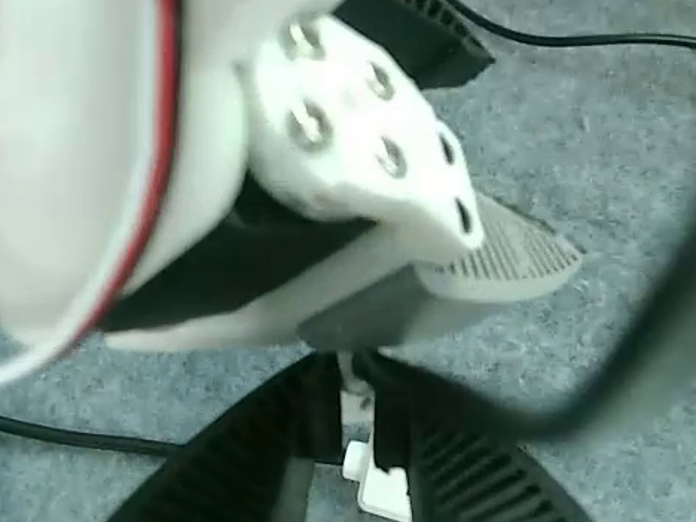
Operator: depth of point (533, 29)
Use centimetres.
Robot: roughly 26.4 cm
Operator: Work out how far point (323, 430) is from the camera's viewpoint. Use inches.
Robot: roughly 4.5 in
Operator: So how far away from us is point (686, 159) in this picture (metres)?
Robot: roughly 0.238 m
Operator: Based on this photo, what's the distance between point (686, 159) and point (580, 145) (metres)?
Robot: roughly 0.038 m
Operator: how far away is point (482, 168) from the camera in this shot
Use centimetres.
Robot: roughly 24.8 cm
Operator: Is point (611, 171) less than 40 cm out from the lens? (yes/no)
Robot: yes
